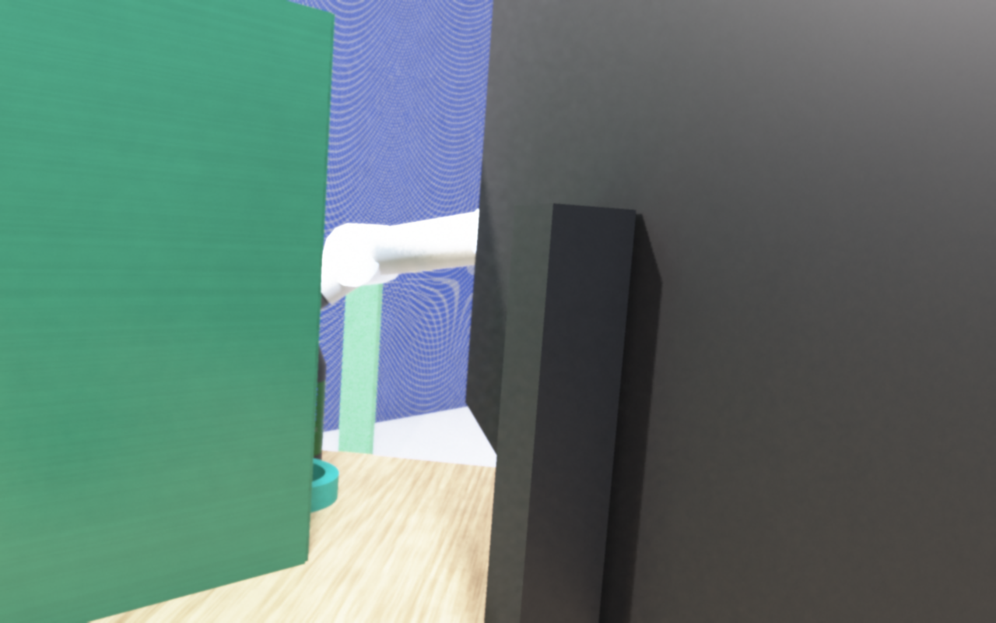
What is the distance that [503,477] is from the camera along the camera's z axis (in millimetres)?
273

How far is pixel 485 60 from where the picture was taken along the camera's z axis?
14.733 feet

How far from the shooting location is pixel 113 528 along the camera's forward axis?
20.09 inches

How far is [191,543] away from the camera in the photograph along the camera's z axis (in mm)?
548

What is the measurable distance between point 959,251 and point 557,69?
25.1 cm

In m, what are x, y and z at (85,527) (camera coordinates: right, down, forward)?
(-0.261, 0.137, 0.499)

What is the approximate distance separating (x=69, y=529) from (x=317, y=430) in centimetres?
35.5

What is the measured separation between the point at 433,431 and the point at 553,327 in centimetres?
398.5

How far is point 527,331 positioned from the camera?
0.818 feet

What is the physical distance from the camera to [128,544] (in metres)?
0.518

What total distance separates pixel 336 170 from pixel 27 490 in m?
3.487

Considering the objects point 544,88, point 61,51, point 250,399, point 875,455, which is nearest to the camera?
point 875,455

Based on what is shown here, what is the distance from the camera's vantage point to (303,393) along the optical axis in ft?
1.946

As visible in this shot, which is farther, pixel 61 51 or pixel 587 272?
pixel 61 51

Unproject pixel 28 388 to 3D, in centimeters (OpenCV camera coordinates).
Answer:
(-27.8, 4.6, 46.6)

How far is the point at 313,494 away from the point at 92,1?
438 mm

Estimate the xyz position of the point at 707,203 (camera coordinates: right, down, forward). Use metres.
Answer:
(0.050, -0.026, 0.187)

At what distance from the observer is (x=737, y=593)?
16.3cm

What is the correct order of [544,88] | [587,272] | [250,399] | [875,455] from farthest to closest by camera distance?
[250,399], [544,88], [587,272], [875,455]

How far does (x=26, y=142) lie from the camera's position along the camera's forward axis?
17.68 inches

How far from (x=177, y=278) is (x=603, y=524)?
37.9 cm

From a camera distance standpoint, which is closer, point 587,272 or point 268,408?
point 587,272

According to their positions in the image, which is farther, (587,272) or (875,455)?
(587,272)
